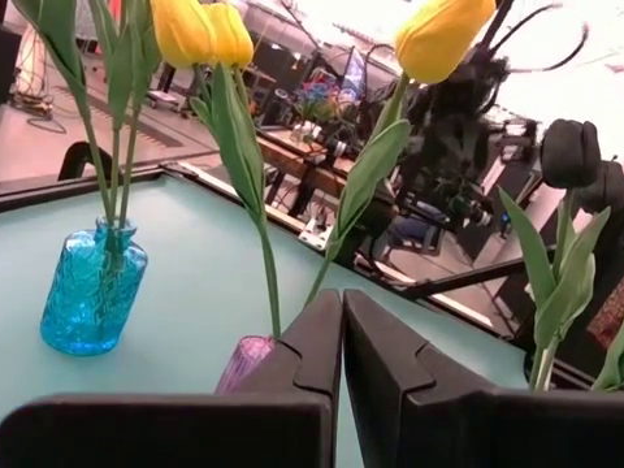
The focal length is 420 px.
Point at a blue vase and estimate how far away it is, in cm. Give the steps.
Location: (102, 264)
Endpoints: (74, 354), (113, 227)
Size in the image = √((113 − 74)² + (354 − 227)²) = 133 px
Real size ≈ 11.0 cm
Distance from the camera = focal length × real size / size in the image = 420 × 11.0 / 133 = 34.7 cm
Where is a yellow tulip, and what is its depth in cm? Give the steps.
Location: (186, 39)
Endpoints: (156, 36), (212, 27)
Size in the image = √((212 − 156)² + (36 − 27)²) = 57 px
Real size ≈ 3.2 cm
Distance from the camera = focal length × real size / size in the image = 420 × 3.2 / 57 = 23.6 cm
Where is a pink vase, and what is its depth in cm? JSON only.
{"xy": [255, 346], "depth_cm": 33.2}
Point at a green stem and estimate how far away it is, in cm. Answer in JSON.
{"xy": [137, 108], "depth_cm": 31.5}
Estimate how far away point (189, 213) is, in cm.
69.3
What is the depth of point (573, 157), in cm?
26.6
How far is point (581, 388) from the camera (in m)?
0.75
